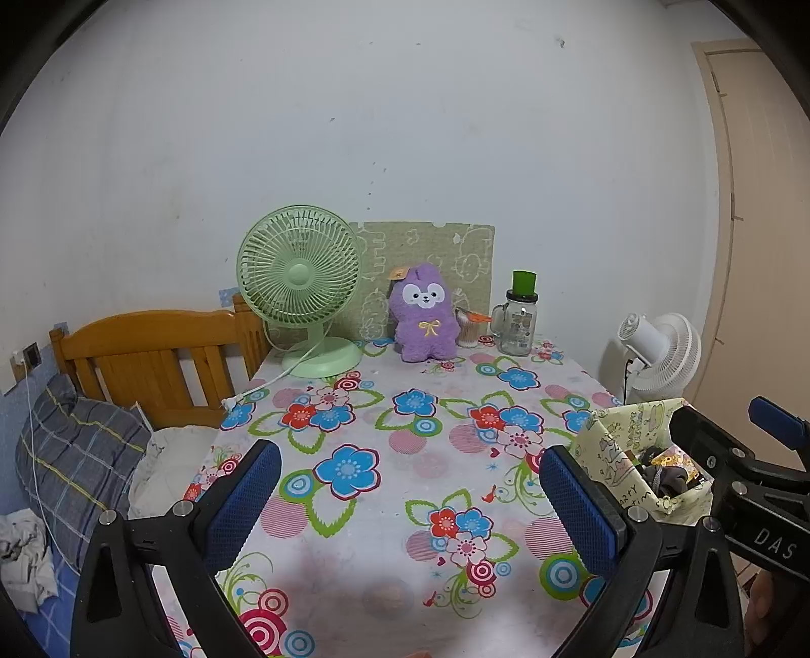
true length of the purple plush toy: 20 cm.
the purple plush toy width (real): 12 cm.
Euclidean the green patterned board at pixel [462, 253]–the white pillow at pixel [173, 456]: 78 cm.
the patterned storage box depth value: 28 cm.
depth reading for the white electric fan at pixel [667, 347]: 67 cm.
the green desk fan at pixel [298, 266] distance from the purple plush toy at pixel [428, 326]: 29 cm.
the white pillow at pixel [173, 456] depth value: 45 cm.
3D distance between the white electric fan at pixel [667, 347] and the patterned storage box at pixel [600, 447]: 68 cm.
